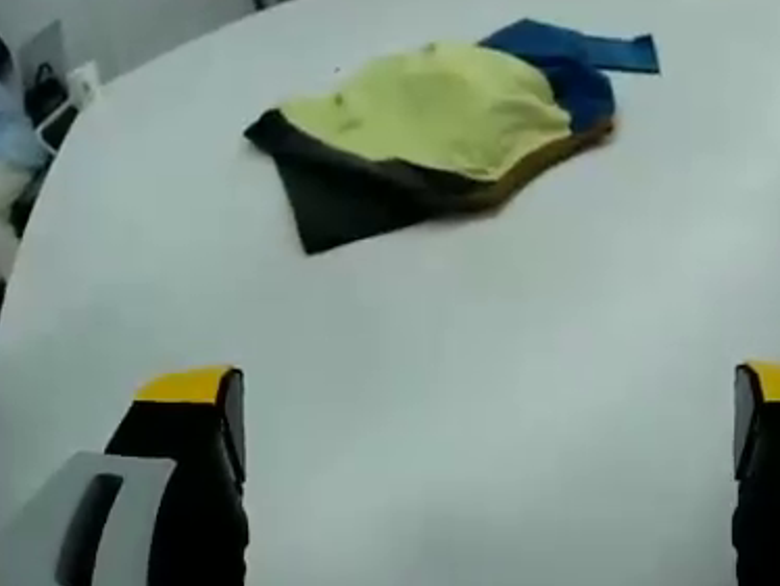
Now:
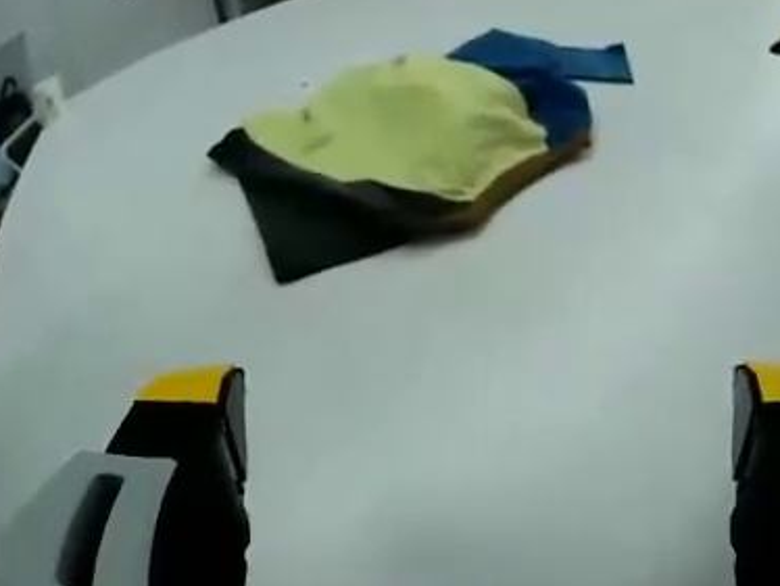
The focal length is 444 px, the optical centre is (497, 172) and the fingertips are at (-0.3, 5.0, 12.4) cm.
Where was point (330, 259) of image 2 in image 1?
[358, 232]
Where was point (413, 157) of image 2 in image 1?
[441, 139]
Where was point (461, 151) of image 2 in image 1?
[487, 134]
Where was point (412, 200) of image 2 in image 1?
[438, 179]
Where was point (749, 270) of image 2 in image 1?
[763, 261]
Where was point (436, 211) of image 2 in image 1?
[461, 189]
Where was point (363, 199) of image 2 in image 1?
[393, 177]
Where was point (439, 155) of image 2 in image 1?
[465, 138]
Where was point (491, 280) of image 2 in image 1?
[511, 260]
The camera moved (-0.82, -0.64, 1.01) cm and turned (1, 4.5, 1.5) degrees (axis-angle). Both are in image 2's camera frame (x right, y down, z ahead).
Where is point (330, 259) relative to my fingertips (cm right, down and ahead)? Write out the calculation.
Match in image 1: (358, 232)
Lens distortion: too large to triangulate
Depth by eye ≈ 25.8 cm
Right of the camera ≈ -10.3 cm
Down from the camera ≈ 5.4 cm
From the fingertips = (right, down, depth) − fingertips = (-10.3, 5.4, 25.8) − (-0.3, 5.0, 12.4) = (-10.0, 0.4, 13.4) cm
Would the fingertips close on that exact spot? no
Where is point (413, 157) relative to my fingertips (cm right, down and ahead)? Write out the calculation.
Match in image 1: (441, 139)
Lens distortion: small
With the camera's turn undone = (441, 139) rotated by (-1, -4.5, -1.5) degrees = (404, 148)
Disparity in x = 404 − 413 = -9 px, too small to triangulate
Depth by eye ≈ 33.1 cm
Right of the camera = (x − centre x) × depth / focal length = (413 − 497) × 33.1 / 444 = -6.3 cm
Down from the camera = (y − centre y) × depth / focal length = (157 − 172) × 33.1 / 444 = -1.1 cm
From the fingertips = (right, down, depth) − fingertips = (-6.3, -1.1, 33.1) − (-0.3, 5.0, 12.4) = (-6.0, -6.1, 20.7) cm
Would the fingertips close on that exact spot? no
